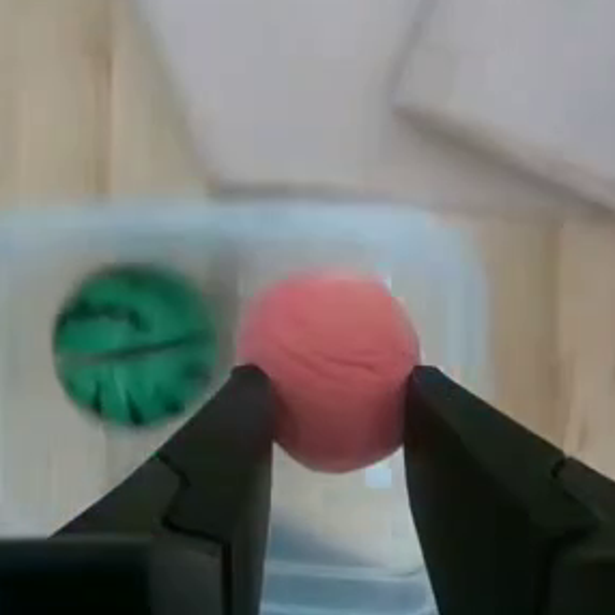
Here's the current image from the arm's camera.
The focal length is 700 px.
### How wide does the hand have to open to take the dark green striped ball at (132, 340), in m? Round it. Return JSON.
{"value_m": 0.05}

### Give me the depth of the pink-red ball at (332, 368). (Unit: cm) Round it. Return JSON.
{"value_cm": 10}

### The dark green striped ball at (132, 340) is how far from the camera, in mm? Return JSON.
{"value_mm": 231}

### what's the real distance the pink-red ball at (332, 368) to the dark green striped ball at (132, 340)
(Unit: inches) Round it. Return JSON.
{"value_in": 6}

